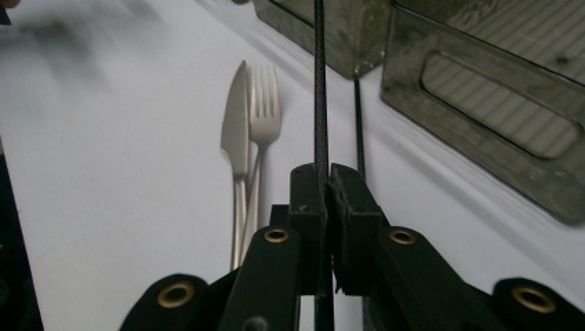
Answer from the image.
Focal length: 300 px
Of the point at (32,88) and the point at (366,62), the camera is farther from the point at (32,88).
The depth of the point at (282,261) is 6 cm.
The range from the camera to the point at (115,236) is 20 cm.
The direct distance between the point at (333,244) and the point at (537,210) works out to 15 cm.
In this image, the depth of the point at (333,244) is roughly 9 cm.
